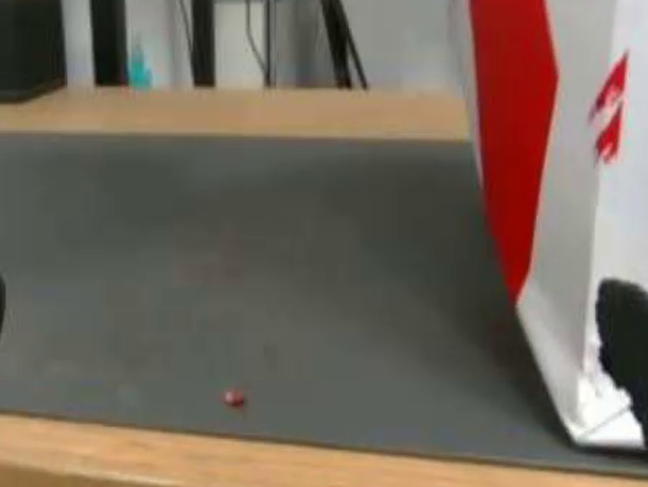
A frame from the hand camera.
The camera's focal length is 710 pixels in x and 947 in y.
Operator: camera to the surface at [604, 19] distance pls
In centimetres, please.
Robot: approx. 22.5 cm
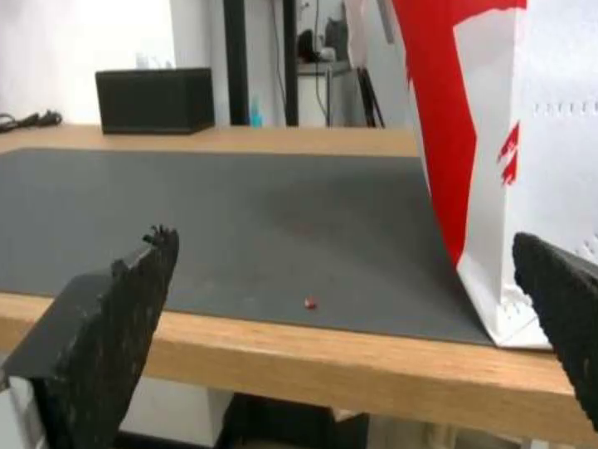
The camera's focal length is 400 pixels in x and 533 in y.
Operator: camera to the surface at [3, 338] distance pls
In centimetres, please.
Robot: approx. 30.6 cm
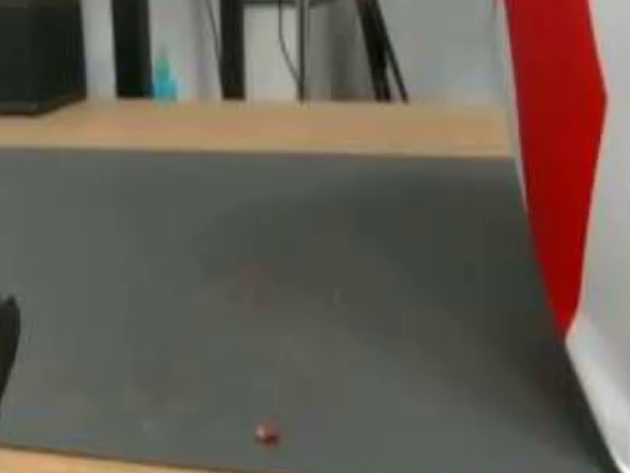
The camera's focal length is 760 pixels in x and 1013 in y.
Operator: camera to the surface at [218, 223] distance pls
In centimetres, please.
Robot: approx. 48.4 cm
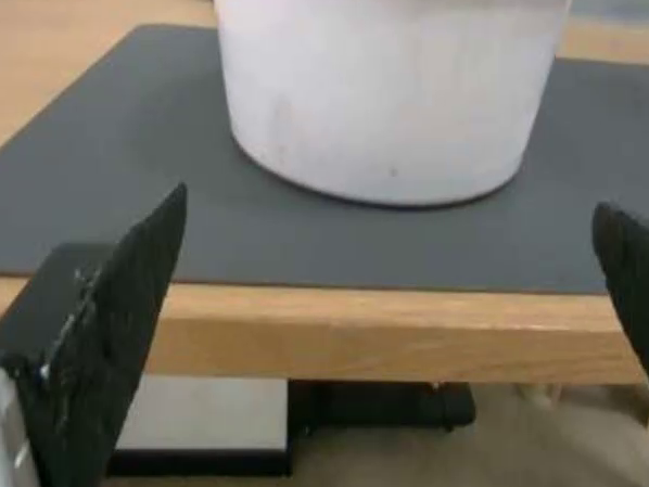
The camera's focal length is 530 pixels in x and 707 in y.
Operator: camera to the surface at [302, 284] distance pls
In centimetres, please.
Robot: approx. 24.1 cm
